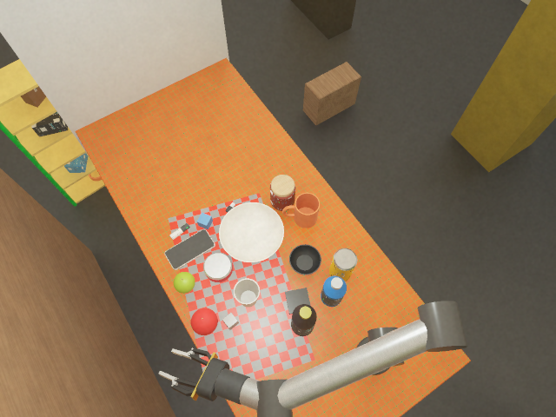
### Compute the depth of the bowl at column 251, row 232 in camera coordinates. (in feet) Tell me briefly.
The estimated depth of the bowl at column 251, row 232 from the camera is 4.6 ft.

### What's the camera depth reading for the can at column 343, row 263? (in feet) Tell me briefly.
The can at column 343, row 263 sits 4.0 ft from the camera.

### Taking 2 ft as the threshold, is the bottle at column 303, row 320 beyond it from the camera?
yes

